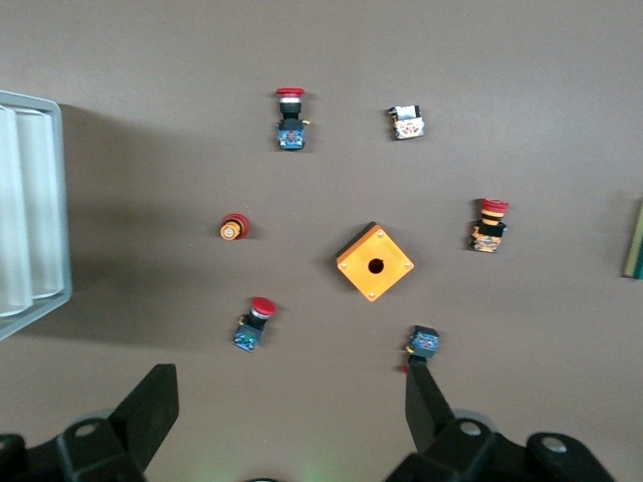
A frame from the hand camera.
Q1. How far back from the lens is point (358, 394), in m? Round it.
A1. about 0.64 m

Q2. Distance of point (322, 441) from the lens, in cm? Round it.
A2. about 66 cm

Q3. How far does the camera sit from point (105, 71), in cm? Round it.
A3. about 51 cm

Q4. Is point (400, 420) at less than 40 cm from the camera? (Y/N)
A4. N

